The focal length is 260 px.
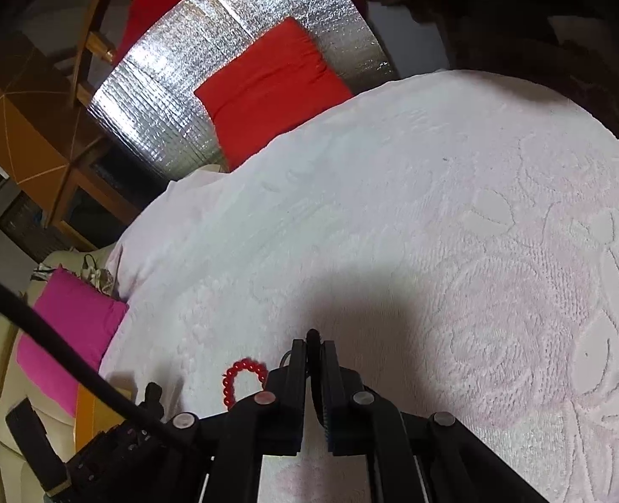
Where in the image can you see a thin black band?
[312,353]

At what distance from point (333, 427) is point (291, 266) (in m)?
0.20

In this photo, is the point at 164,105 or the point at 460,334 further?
the point at 164,105

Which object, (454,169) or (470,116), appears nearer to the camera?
(454,169)

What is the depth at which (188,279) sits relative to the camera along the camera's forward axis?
380 mm

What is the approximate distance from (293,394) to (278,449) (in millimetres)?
21

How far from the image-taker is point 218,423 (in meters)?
0.07

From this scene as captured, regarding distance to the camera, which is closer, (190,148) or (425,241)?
(425,241)

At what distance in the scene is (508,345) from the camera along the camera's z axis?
0.12 meters

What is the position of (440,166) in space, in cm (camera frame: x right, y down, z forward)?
(13.2, -8.9, 23.2)

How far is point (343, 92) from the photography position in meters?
0.61

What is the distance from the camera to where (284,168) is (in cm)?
42.3

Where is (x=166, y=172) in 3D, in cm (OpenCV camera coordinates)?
(-61.4, -35.6, 97.0)

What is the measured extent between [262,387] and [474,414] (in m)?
0.15

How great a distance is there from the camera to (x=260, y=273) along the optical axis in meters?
0.28

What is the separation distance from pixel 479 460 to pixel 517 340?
108 millimetres

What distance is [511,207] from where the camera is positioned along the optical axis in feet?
0.54

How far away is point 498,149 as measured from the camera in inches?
7.97
